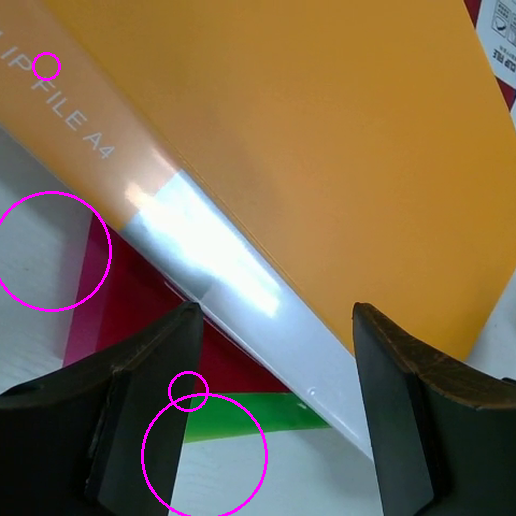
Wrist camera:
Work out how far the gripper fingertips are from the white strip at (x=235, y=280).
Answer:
4.3 cm
